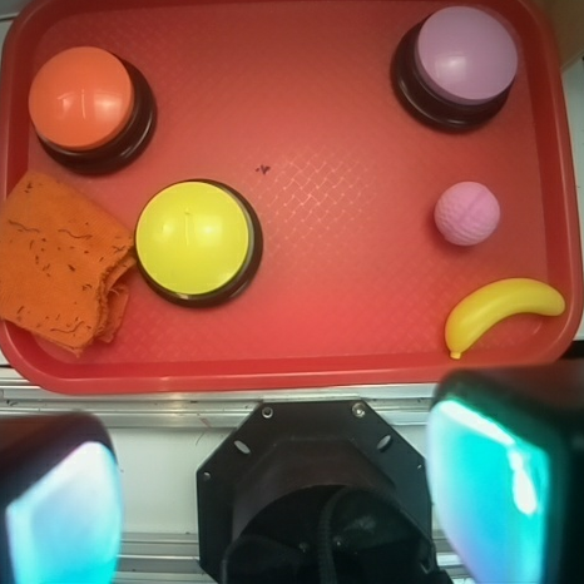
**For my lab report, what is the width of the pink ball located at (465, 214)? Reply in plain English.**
The pink ball located at (465, 214) has a width of 4.1cm.

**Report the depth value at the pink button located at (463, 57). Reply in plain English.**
The range from the camera to the pink button located at (463, 57) is 27.0cm.

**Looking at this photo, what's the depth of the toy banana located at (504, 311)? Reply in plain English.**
From where the picture was taken, the toy banana located at (504, 311) is about 28.0cm away.

